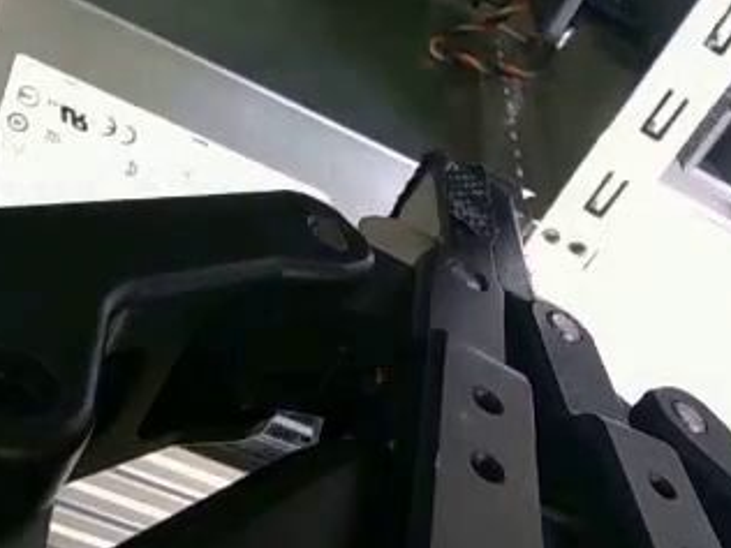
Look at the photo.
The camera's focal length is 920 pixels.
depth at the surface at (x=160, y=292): 90 millimetres
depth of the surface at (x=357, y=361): 112 millimetres
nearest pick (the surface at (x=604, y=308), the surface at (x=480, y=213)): the surface at (x=480, y=213)
